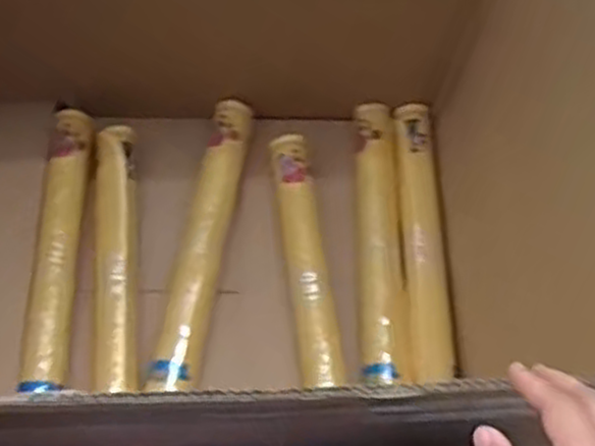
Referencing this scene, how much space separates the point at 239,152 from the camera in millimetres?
1212

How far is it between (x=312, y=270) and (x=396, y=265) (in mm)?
125

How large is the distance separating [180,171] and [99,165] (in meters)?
0.17

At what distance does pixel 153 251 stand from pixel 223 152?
22.5 centimetres

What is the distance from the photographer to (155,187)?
4.314 feet

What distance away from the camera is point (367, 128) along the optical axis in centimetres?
125.8

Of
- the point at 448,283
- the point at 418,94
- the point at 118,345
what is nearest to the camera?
the point at 118,345

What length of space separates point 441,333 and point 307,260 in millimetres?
216

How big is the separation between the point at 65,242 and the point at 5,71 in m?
0.32

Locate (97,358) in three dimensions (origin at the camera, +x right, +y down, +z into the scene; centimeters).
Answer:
(-26.9, 18.3, 106.0)

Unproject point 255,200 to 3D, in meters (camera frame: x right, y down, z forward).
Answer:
(-0.064, -0.035, 1.203)

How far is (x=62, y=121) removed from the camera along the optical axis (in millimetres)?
1203

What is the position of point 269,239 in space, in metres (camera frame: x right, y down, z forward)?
(-0.041, 0.025, 1.170)

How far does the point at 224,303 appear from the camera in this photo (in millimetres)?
1144

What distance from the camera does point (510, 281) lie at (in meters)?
1.10

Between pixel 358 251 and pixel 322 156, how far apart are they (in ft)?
0.75

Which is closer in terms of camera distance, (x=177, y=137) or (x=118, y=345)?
(x=118, y=345)

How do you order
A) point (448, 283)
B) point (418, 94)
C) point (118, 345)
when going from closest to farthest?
point (118, 345), point (448, 283), point (418, 94)

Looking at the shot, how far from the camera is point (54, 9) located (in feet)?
4.08

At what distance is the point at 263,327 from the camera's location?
114.8cm

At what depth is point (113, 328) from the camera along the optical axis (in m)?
1.07

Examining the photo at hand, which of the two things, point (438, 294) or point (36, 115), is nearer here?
point (438, 294)

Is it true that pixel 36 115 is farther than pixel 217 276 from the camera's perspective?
Yes
